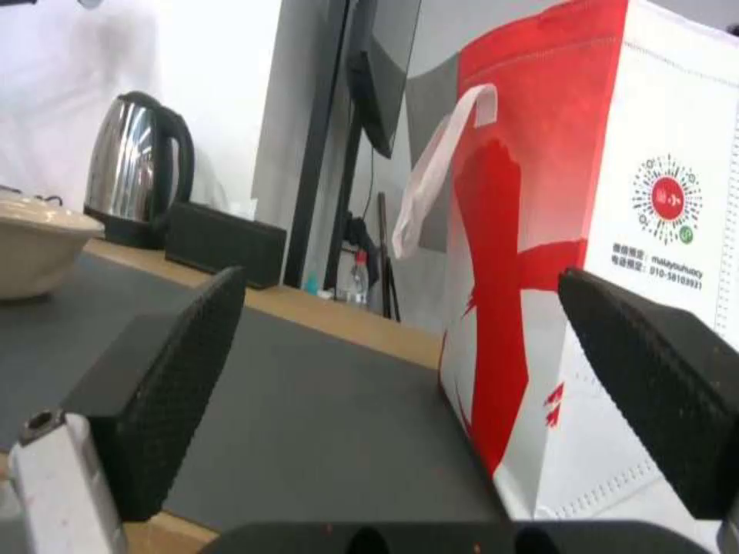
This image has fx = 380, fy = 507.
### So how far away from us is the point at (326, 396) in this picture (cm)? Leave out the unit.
42.0

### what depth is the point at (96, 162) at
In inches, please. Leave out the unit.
30.0

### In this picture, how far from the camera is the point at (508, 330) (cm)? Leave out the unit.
33.0

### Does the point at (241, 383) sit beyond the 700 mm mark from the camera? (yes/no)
No.

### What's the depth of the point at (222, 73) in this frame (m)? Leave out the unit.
0.863

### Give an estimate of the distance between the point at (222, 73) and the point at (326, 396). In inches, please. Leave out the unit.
27.6

